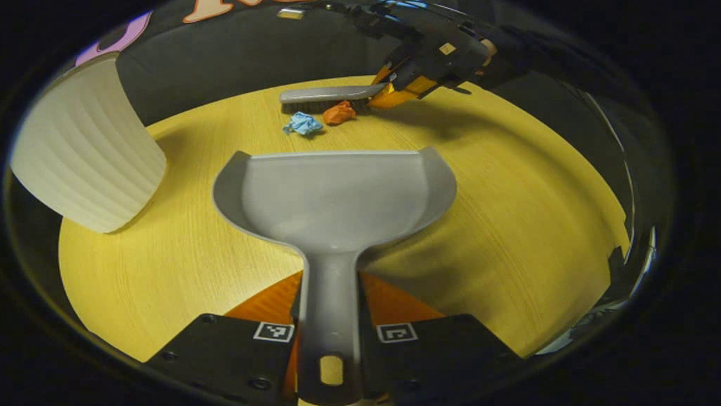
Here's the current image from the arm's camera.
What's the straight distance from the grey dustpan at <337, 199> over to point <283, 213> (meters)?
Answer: 0.049
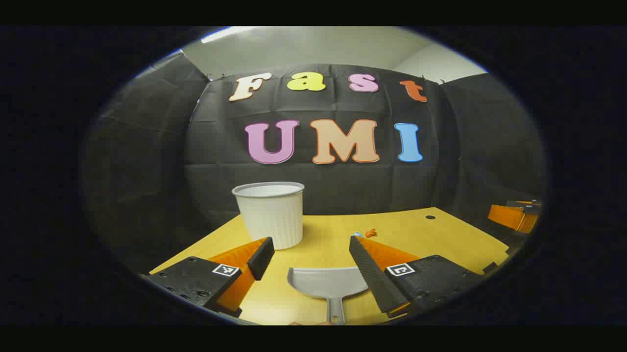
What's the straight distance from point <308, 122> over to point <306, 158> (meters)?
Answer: 0.171
